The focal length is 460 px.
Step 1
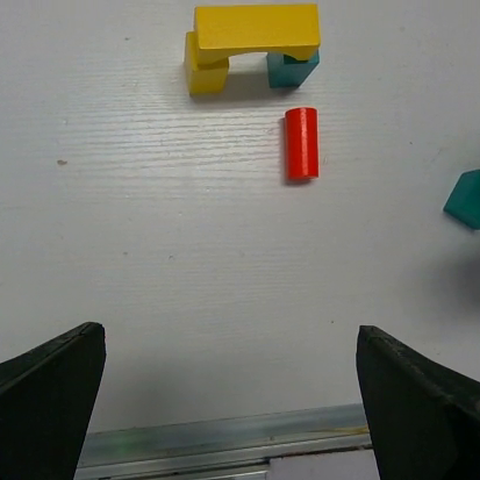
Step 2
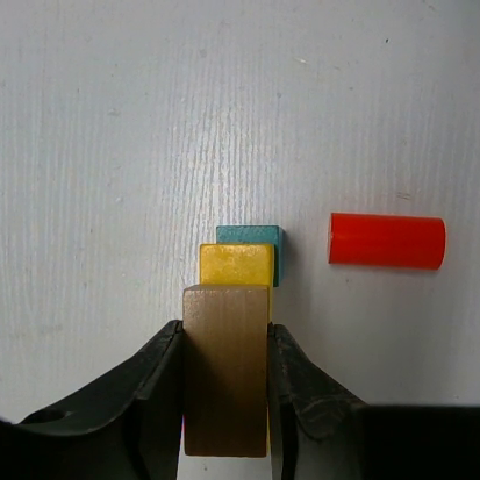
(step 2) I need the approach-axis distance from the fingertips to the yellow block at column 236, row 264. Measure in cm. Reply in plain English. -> That'd be 2.3 cm.
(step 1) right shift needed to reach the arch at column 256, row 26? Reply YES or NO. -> YES
